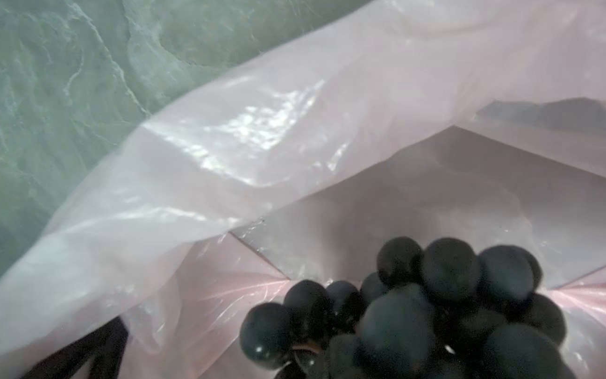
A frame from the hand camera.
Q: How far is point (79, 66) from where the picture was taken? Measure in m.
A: 0.30 m
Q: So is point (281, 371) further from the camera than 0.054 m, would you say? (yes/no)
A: yes
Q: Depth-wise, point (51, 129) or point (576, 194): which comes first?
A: point (576, 194)
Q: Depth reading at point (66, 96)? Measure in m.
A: 0.31 m
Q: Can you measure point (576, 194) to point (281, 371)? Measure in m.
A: 0.17 m
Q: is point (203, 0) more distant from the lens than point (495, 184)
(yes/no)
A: yes
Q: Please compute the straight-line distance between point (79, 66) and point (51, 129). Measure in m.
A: 0.06 m
